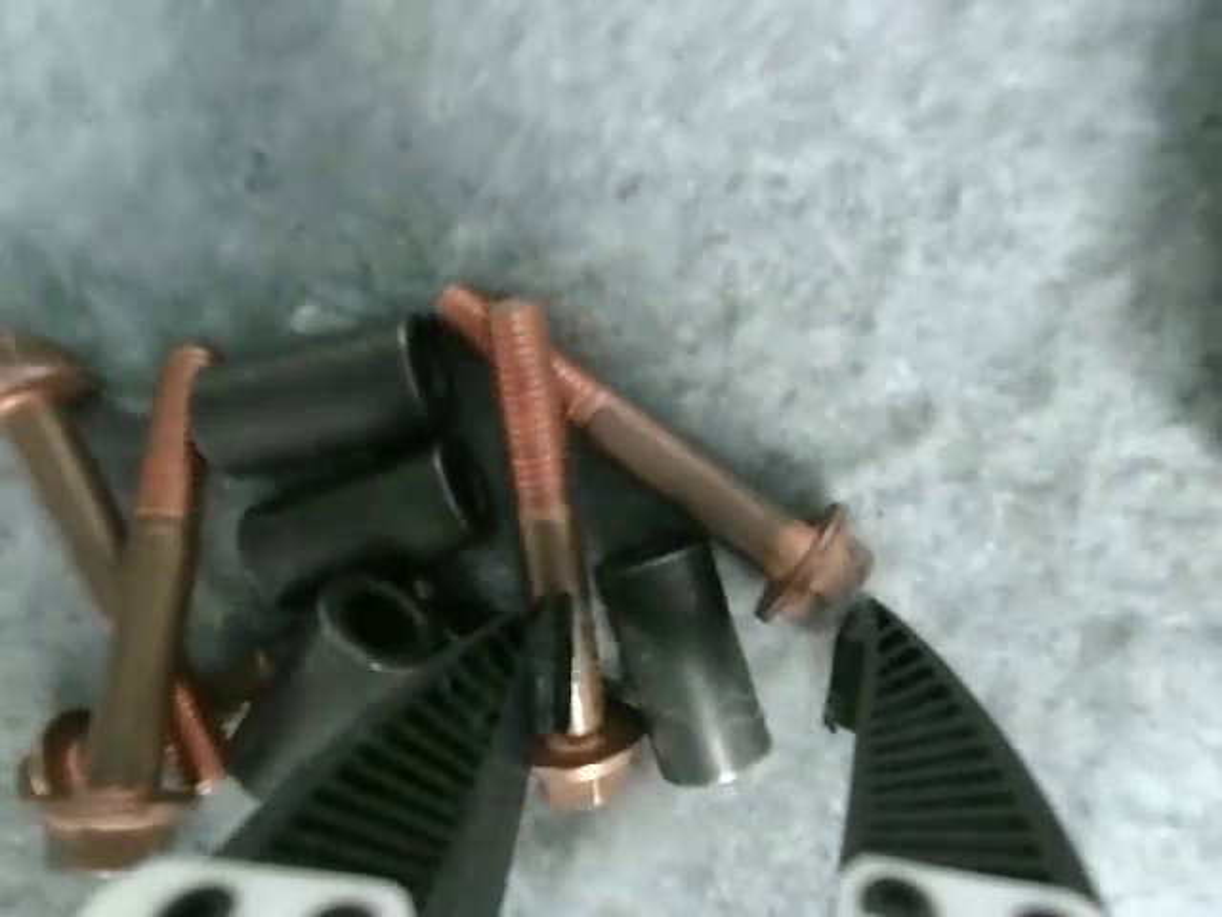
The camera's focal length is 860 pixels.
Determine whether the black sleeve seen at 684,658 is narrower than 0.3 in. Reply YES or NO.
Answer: NO
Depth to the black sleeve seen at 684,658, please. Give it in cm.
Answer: 12.4 cm
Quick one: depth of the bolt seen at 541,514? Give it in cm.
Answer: 12.6 cm
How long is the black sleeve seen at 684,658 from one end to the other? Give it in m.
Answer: 0.036 m
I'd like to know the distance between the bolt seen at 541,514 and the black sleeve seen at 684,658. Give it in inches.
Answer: 1.2 in
